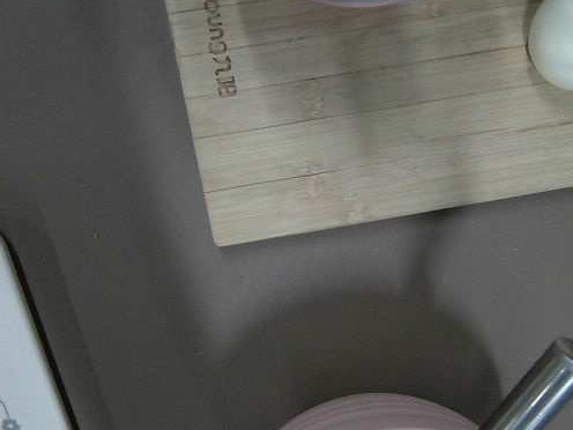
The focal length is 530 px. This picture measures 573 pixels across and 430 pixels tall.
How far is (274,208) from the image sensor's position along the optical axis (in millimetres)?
311

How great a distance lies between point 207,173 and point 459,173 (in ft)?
0.48

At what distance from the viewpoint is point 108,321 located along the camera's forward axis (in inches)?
13.22

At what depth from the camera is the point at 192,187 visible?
0.32 metres

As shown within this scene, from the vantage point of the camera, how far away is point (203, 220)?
0.32 meters

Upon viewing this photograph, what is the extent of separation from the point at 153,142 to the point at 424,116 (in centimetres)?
15.8

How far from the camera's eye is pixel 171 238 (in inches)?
12.83

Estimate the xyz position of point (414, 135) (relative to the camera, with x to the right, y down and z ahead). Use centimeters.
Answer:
(7.3, -4.6, 30.4)

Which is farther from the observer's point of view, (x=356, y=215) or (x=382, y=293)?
(x=382, y=293)

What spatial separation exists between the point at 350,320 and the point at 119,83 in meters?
0.20

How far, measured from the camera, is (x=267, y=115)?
30.0 cm

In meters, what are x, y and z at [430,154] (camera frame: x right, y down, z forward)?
(0.084, -0.035, 0.307)

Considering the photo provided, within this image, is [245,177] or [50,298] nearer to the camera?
[245,177]

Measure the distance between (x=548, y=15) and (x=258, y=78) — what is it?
0.514 ft

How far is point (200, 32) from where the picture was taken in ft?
0.95

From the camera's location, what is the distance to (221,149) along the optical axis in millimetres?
303

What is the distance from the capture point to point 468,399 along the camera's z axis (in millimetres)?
354

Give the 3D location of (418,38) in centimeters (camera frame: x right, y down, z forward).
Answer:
(7.4, -9.8, 29.4)

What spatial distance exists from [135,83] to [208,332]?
0.16 metres

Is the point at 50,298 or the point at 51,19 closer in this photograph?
the point at 51,19

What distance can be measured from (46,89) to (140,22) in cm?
6.6
